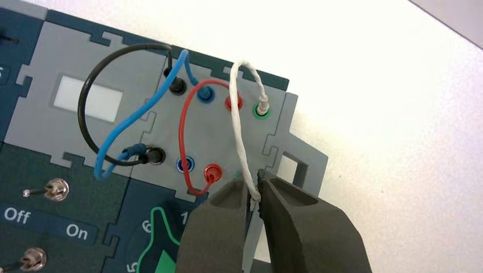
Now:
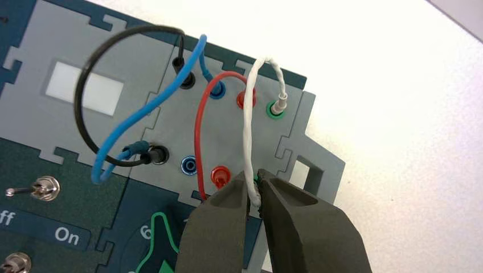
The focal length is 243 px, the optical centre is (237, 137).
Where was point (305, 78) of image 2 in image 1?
[287, 80]
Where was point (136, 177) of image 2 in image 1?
[137, 176]
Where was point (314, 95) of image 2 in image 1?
[296, 96]
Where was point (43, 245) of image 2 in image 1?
[56, 240]
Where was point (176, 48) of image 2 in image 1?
[167, 60]
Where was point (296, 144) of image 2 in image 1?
[282, 141]
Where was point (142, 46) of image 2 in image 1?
[137, 59]
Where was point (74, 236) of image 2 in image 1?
[83, 232]
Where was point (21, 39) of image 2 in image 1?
[31, 57]
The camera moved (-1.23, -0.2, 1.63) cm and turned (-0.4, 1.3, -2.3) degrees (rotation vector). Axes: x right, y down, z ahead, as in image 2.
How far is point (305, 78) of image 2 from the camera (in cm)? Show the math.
Match in image 1: (287, 80)
Lens distortion: small
With the camera's turn undone = (287, 80) rotated by (0.4, -1.3, 2.3) degrees = (284, 80)
Disparity in x = 284 − 305 = -21 px
Pixels from centre = 284 − 237 = 47 px
Depth = (focal length × move right − pixels from centre × move ahead) / disparity = (243 × (-1.23) − 47 × 1.63) / (-21) = (-298.89 − 76.61) / (-21) = -375.5 / (-21) = 17.9 cm
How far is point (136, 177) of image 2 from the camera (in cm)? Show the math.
Match in image 1: (137, 176)
Lens distortion: small
With the camera's turn undone = (137, 176) rotated by (0.4, -1.3, 2.3) degrees = (129, 170)
Disparity in x = 129 − 136 = -7 px, too small to triangulate
Depth by eye ≈ 16.8 cm
